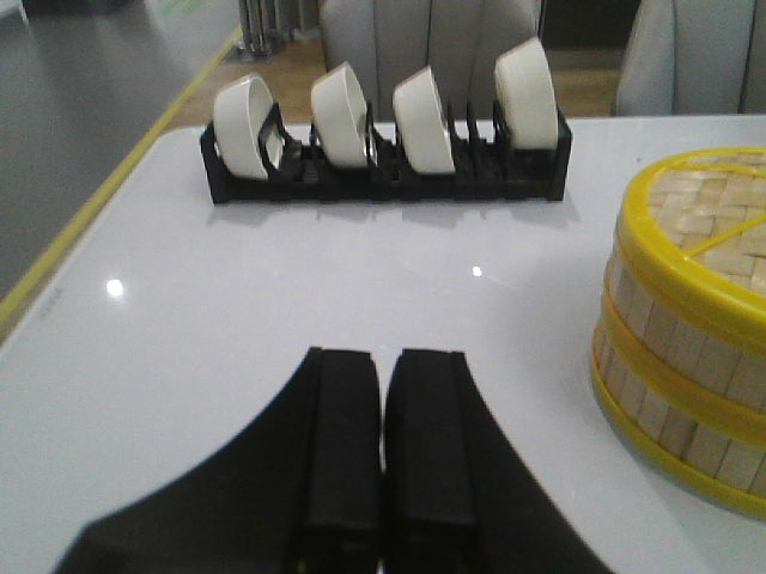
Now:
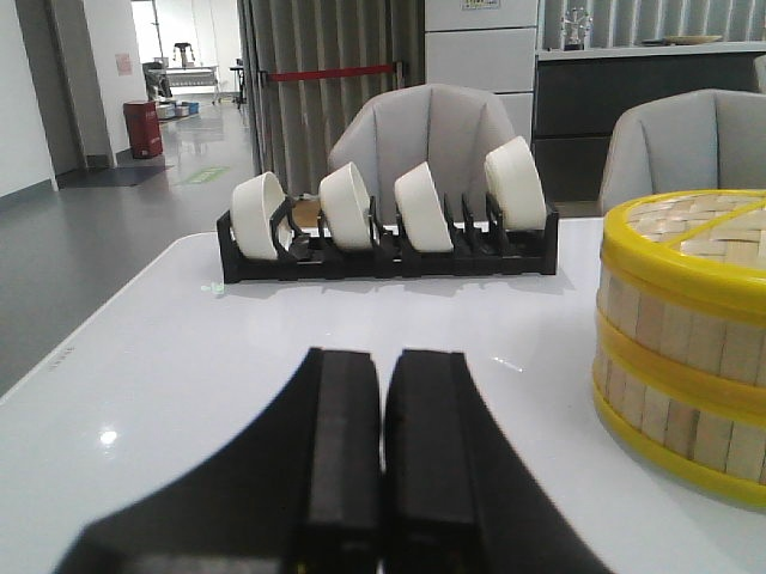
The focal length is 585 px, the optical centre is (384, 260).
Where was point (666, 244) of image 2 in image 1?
[688, 252]
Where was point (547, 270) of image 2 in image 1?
[553, 197]
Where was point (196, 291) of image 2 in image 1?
[184, 213]
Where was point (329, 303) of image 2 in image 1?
[324, 233]
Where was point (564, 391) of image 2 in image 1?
[561, 358]
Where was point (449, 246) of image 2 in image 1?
[451, 168]
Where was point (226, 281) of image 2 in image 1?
[215, 201]
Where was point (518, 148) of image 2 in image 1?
[533, 57]
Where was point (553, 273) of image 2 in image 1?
[559, 199]
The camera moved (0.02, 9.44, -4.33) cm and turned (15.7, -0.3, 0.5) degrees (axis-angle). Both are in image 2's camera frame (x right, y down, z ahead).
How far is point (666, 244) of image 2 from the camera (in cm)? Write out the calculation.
In image 1: (688, 252)
Lens distortion: small
With the camera's turn undone = (688, 252) rotated by (-15.7, 0.3, -0.5) degrees = (703, 413)
Disparity in y = 413 − 244 = 169 px
Pixels from centre = 413 − 260 = 153 px
Depth = (focal length × move down − pixels from centre × move ahead) / disparity = (585 × 9.44 − 153 × (-4.33)) / 169 = (5522.4 − (-662.49)) / 169 = 6184.89 / 169 = 36.6 cm
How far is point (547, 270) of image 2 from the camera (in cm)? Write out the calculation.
In image 1: (553, 197)
Lens distortion: small
With the camera's turn undone = (553, 197) rotated by (-15.7, 0.3, -0.5) degrees = (558, 357)
Disparity in y = 357 − 270 = 87 px
Pixels from centre = 357 − 260 = 97 px
Depth = (focal length × move down − pixels from centre × move ahead) / disparity = (585 × 9.44 − 97 × (-4.33)) / 87 = (5522.4 − (-420.01)) / 87 = 5942.41 / 87 = 68.3 cm
